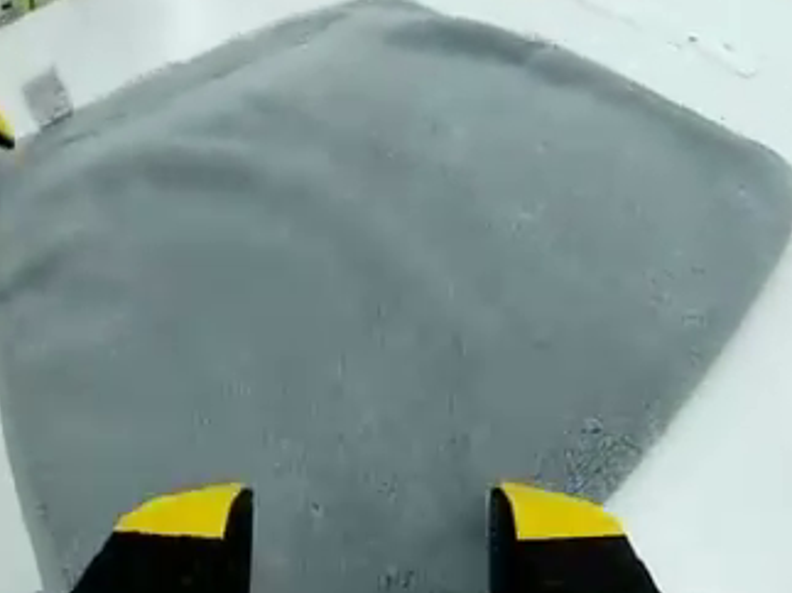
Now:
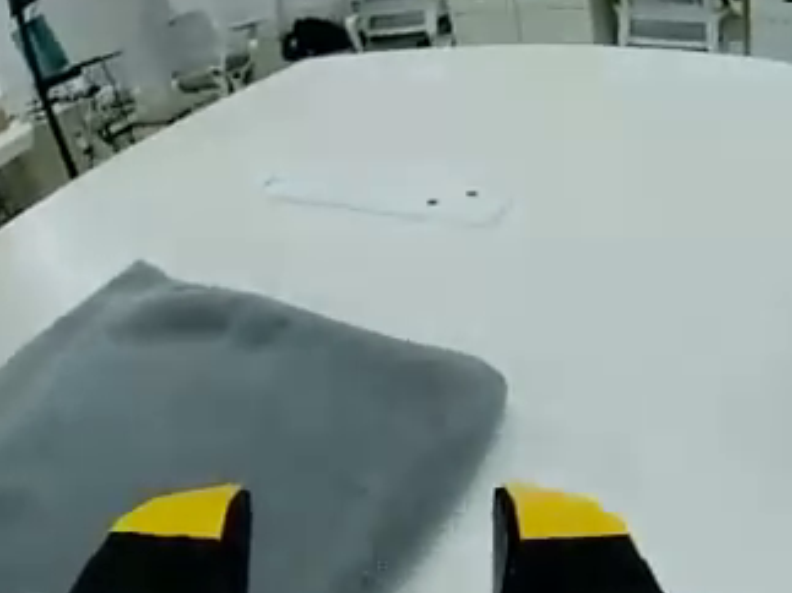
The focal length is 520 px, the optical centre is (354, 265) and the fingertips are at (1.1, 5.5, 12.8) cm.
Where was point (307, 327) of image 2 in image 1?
[612, 83]
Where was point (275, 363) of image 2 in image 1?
[580, 106]
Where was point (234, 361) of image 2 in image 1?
[531, 90]
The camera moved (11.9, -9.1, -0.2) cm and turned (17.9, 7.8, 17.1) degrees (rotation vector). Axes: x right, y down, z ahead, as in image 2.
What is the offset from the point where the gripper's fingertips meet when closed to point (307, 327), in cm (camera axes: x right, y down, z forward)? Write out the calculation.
Same point in image 1: (612, 83)
Lens distortion: too large to triangulate
Estimated depth ≈ 32.8 cm
Right of the camera = (x - centre x) × depth / focal length = (307 - 354) × 32.8 / 520 = -3.0 cm
Down from the camera = (y - centre y) × depth / focal length = (327 - 265) × 32.8 / 520 = 3.9 cm
From the fingertips = (right, down, depth) - fingertips = (-3.0, 3.9, 32.8) - (1.1, 5.5, 12.8) = (-4.1, -1.6, 20.0) cm
Between the fingers? no
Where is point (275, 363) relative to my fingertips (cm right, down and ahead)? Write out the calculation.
Same point in image 1: (580, 106)
Lens distortion: too large to triangulate
Estimated depth ≈ 30.6 cm
Right of the camera = (x - centre x) × depth / focal length = (275 - 354) × 30.6 / 520 = -4.6 cm
Down from the camera = (y - centre y) × depth / focal length = (363 - 265) × 30.6 / 520 = 5.8 cm
From the fingertips = (right, down, depth) - fingertips = (-4.6, 5.8, 30.6) - (1.1, 5.5, 12.8) = (-5.7, 0.3, 17.8) cm
Between the fingers? no
